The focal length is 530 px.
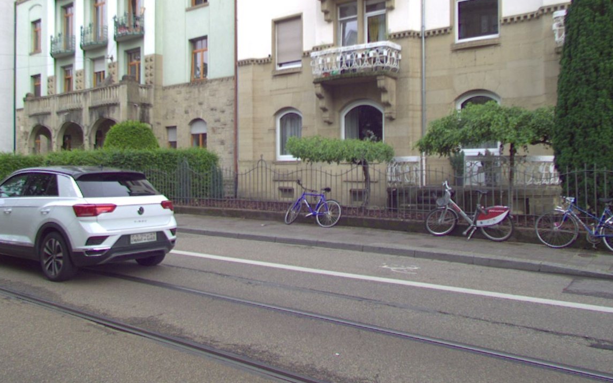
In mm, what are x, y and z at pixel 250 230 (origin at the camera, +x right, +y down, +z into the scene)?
(-1346, 901, 12740)

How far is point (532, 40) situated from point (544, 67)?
3.23 feet

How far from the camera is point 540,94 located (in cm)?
1595

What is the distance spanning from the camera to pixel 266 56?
2174cm

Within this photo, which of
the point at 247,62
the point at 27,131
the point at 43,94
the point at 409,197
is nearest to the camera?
the point at 409,197

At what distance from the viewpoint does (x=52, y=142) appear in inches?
1083

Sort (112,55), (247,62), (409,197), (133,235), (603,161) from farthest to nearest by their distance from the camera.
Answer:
(112,55) → (247,62) → (409,197) → (603,161) → (133,235)

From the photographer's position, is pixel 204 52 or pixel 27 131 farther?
pixel 27 131

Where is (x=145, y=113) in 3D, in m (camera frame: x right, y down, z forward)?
(-7.67, -3.60, 24.71)

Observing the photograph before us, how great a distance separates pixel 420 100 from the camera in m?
18.0

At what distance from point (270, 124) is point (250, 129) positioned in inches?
34.5

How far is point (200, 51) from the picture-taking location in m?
24.0

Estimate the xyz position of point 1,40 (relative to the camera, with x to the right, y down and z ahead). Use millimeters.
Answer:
(-23212, -11125, 38300)

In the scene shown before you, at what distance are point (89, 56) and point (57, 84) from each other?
3499 millimetres

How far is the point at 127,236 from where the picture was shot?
5998 mm

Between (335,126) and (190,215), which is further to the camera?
(335,126)

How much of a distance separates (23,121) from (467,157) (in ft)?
93.2

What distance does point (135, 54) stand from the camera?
26.5 meters

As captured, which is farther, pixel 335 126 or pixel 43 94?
pixel 43 94

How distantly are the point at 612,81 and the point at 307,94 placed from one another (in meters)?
12.0

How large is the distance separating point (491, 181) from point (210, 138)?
43.3 feet

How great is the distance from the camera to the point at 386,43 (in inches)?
678

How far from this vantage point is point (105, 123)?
27176mm
